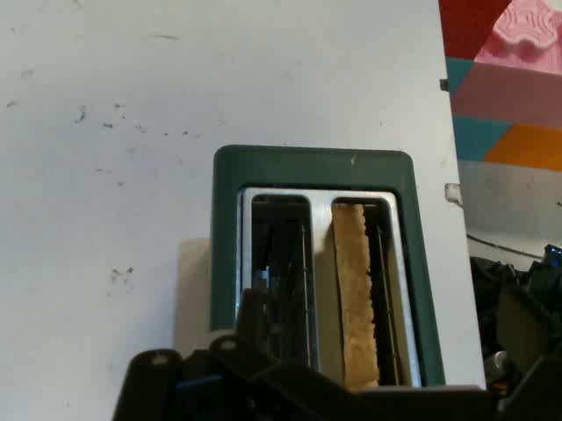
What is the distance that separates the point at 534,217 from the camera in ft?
3.765

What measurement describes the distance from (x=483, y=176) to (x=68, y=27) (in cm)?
92.2

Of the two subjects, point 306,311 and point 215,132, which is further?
point 215,132

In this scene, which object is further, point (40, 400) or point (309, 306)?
point (40, 400)

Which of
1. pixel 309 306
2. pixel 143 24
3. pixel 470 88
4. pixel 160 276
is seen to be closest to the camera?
pixel 309 306

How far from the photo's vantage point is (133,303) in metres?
0.432

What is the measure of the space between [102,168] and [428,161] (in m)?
0.309

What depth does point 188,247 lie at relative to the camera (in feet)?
1.501

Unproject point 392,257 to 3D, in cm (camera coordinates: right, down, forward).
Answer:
(6.4, 2.7, 30.7)

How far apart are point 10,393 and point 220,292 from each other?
0.217 metres

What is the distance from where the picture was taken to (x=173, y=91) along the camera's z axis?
0.525 metres

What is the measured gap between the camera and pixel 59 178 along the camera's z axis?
1.548ft

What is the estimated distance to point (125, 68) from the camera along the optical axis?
53.0 centimetres

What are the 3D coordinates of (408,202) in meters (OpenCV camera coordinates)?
(0.076, -0.005, 0.319)

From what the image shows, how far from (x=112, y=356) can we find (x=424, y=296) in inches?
9.79

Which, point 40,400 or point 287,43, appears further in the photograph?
point 287,43

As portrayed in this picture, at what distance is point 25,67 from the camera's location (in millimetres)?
517

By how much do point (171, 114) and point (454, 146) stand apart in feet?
0.924

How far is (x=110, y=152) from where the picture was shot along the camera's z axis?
489mm

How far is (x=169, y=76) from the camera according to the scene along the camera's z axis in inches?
20.94

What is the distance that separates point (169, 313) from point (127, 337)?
0.119 ft

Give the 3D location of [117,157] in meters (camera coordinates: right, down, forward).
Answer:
(-0.150, -0.048, 0.487)

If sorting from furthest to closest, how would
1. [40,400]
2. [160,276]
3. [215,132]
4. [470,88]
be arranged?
[470,88] > [215,132] > [160,276] > [40,400]
